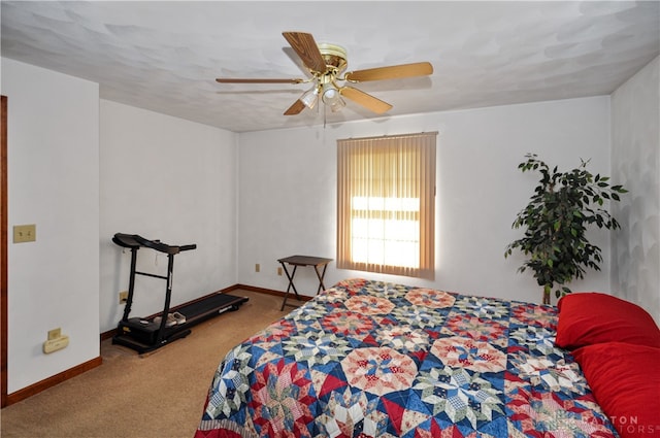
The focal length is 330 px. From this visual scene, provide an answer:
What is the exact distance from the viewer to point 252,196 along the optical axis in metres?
4.93

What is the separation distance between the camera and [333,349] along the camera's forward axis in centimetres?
169

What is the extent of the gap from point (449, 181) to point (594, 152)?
1311mm

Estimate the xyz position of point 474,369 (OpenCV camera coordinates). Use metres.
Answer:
(0.67, 0.70, 1.53)

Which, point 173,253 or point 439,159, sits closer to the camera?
point 173,253

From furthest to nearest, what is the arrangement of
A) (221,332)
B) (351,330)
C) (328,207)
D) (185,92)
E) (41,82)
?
(328,207) > (221,332) > (185,92) > (41,82) > (351,330)

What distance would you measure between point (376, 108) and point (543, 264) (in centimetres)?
195

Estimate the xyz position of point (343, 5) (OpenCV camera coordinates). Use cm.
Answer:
(7, -105, 163)

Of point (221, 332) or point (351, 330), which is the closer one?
point (351, 330)

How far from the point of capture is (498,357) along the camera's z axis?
64.8 inches

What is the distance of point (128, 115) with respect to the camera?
3.45m

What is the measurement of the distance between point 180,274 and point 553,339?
3.90 metres

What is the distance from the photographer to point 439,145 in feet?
12.2

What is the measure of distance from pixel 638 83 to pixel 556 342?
2.12 metres

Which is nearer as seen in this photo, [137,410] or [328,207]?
[137,410]

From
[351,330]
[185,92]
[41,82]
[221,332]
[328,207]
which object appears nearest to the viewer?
[351,330]

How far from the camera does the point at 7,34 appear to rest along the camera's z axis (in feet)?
6.39

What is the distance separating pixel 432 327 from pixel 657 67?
2.29 meters

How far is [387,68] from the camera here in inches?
67.2

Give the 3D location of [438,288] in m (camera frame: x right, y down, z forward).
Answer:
(1.25, 0.79, 3.79)

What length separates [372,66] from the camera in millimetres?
2357

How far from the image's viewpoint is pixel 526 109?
330cm

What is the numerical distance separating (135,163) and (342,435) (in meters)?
3.43
